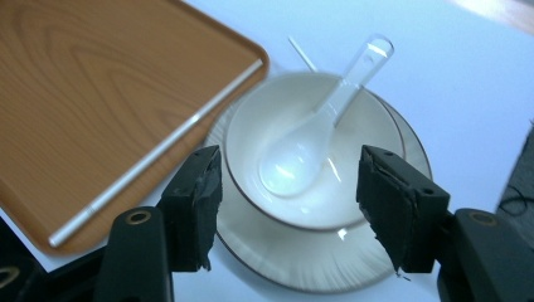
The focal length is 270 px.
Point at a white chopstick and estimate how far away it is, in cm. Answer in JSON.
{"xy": [78, 220], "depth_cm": 22.0}
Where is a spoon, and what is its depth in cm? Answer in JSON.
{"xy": [291, 160], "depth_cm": 21.3}
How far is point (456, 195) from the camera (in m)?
0.239
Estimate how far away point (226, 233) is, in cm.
19.5
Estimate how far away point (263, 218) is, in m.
0.206
